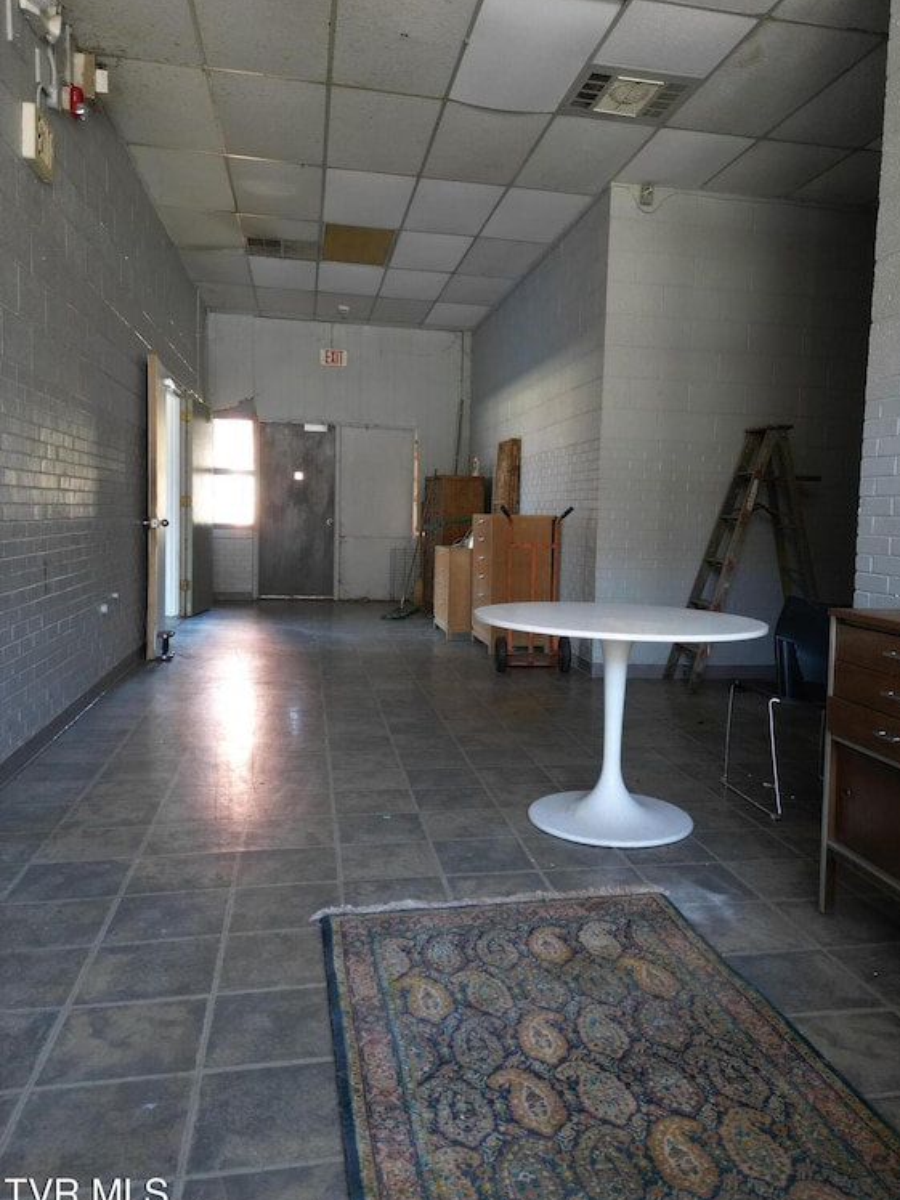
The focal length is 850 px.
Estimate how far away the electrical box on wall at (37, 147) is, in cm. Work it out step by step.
Edge pixels: (37, 103), (37, 176)
Actual span ≈ 29.9 cm
Span in pixels = 176 - 103 = 73 px
Depth = focal length · actual span / span in pixels = 850 · 29.9 / 73 = 348.2 cm
